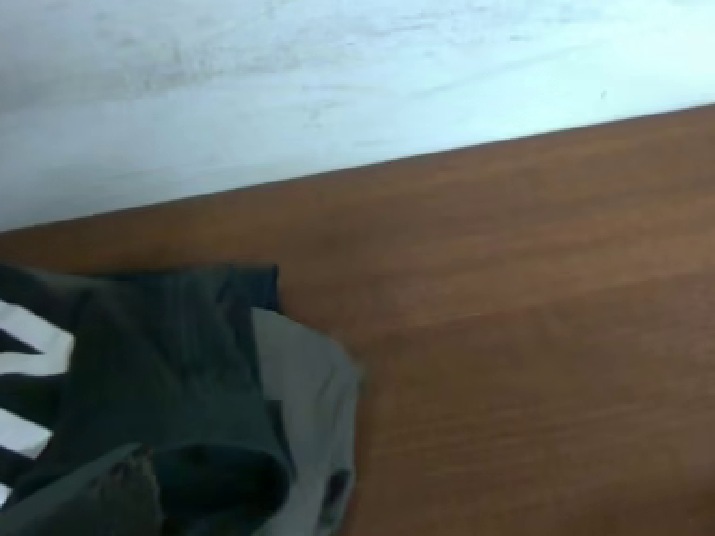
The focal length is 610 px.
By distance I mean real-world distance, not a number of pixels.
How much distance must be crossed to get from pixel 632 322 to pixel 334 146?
26.0 cm

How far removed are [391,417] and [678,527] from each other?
190 millimetres

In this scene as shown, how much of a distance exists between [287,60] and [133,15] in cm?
9.0

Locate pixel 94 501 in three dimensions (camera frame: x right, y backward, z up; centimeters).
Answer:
(-3.4, -8.6, -3.1)

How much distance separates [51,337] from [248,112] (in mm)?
192

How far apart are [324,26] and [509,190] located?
0.19 metres

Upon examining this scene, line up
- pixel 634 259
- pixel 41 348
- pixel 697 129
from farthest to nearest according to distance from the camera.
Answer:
pixel 697 129 → pixel 634 259 → pixel 41 348

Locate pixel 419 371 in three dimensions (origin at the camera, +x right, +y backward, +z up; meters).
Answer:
(0.044, -0.414, -0.071)

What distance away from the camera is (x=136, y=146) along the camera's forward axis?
1.494ft

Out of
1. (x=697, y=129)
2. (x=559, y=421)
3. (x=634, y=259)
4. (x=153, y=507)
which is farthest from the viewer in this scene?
(x=697, y=129)

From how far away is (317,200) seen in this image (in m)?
0.49

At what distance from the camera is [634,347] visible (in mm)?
395

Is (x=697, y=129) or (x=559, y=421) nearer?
(x=559, y=421)

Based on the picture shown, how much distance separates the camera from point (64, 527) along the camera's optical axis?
0.262 ft

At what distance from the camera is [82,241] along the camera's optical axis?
0.51 m

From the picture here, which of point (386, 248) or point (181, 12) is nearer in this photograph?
point (181, 12)

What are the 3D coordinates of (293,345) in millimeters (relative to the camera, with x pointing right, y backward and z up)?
(-36, -372, -46)

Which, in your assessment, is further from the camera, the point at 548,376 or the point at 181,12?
the point at 548,376

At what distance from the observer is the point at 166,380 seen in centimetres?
31.2

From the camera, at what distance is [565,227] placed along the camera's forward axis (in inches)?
17.53

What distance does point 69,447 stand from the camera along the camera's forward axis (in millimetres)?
309

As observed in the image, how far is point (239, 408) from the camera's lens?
30.5 centimetres

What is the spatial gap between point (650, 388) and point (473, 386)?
0.12m
